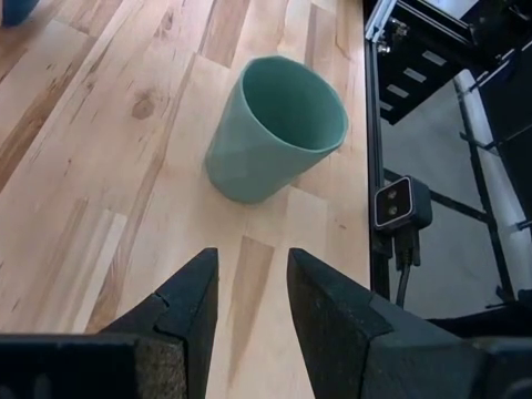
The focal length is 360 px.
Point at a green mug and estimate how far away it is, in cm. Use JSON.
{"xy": [283, 126], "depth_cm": 32.2}
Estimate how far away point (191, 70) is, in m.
0.37
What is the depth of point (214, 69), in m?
0.39
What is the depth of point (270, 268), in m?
0.30
